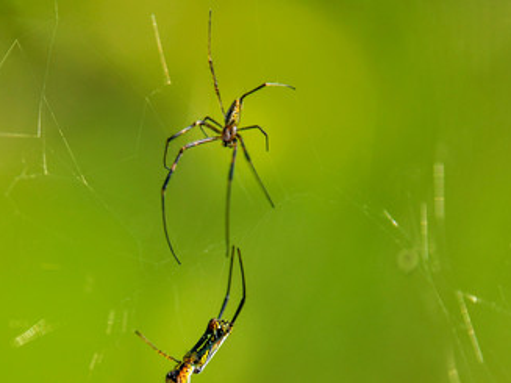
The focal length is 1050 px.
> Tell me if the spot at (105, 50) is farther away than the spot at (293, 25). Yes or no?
no
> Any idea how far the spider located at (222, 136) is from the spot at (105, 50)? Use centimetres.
4.9
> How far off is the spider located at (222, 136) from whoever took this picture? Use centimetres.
35.1
